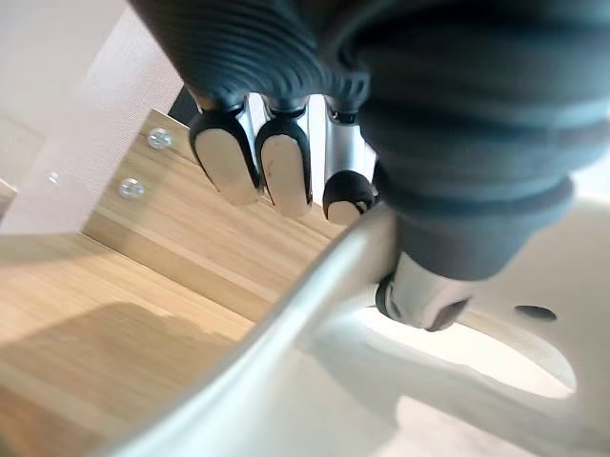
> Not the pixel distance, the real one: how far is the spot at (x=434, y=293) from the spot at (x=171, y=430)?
75 mm.
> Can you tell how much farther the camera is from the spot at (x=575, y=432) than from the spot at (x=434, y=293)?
76 mm.
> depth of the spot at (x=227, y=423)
86 mm.
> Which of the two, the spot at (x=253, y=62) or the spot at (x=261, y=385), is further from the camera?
The spot at (x=261, y=385).
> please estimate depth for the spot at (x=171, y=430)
68 mm.
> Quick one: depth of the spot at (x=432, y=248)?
70 mm.
